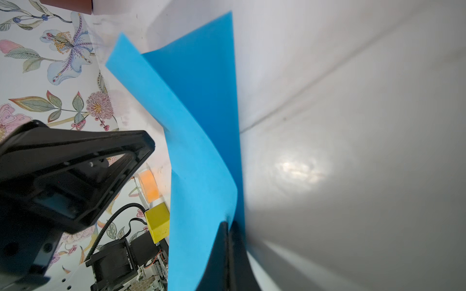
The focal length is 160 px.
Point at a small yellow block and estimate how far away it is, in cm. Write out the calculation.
Pixel: (157, 214)
Edge pixels: (153, 207), (165, 237)
Apparent size = √((165 − 153)² + (237 − 207)²) = 32 px
Physical size ≈ 5.1 cm
Depth = focal length × physical size / apparent size = 160 × 5.1 / 32 = 25.5 cm
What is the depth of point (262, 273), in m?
0.09
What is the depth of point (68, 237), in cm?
57.8
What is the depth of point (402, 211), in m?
0.03
